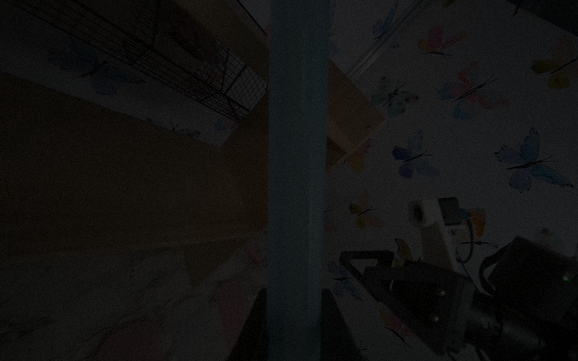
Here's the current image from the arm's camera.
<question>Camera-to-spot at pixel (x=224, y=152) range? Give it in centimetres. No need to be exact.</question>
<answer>44 centimetres.</answer>
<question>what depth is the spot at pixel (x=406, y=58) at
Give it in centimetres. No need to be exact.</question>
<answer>65 centimetres.</answer>
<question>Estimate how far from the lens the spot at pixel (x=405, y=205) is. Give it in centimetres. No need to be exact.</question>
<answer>61 centimetres.</answer>
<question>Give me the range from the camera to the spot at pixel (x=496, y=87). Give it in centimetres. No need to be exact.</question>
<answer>52 centimetres.</answer>
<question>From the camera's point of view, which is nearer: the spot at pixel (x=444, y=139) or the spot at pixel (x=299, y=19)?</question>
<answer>The spot at pixel (x=299, y=19).</answer>
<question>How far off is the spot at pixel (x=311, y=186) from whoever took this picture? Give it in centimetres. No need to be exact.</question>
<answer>7 centimetres.</answer>
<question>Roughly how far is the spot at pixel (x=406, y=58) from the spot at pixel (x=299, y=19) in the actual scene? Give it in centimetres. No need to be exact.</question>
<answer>76 centimetres.</answer>
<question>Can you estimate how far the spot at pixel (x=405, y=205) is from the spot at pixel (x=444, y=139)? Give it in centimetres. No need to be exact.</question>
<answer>20 centimetres.</answer>
